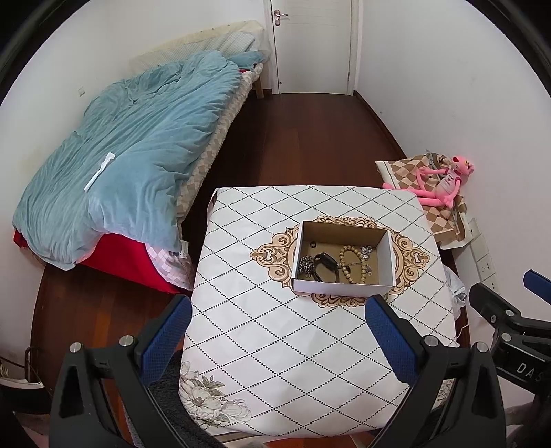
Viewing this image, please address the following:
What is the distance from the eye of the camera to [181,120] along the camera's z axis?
60.6 cm

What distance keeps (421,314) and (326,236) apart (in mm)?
268

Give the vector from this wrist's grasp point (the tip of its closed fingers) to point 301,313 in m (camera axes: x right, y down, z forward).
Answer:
(0.045, 0.112, 0.241)

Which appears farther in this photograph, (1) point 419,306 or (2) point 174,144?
(2) point 174,144

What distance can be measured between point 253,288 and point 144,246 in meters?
0.33

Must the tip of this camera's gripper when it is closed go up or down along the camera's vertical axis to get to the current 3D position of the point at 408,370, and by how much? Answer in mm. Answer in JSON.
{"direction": "down", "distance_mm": 20}

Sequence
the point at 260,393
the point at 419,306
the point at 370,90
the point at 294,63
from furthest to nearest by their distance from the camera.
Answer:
1. the point at 294,63
2. the point at 370,90
3. the point at 419,306
4. the point at 260,393

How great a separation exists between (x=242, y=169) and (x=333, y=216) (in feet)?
3.13

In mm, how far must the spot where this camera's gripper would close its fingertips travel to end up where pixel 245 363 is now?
282

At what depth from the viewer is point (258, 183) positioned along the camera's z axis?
1.21 m

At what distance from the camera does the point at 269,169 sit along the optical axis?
1277 millimetres

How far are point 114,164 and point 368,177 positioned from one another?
4.181 ft

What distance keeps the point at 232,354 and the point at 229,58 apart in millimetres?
1976

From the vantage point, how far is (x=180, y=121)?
0.60 meters

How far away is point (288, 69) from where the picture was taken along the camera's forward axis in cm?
176.8

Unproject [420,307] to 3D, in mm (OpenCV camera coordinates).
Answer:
(299, 154, 346)

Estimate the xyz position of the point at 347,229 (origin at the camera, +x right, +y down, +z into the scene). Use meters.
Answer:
(0.137, -0.008, 0.397)

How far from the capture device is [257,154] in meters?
1.37

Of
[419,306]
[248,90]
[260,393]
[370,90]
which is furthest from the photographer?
[370,90]

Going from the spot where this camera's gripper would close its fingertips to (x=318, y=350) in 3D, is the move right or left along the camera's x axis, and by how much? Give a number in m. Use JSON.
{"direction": "right", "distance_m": 0.073}

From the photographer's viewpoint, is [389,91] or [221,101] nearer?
[221,101]

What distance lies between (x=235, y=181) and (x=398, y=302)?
3.608 ft

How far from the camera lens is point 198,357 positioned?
33.0 cm

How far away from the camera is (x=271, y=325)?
1.189 feet

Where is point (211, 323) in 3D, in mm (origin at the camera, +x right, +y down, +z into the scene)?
(-126, 171, 368)

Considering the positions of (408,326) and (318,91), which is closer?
(408,326)

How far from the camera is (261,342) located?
0.35 metres
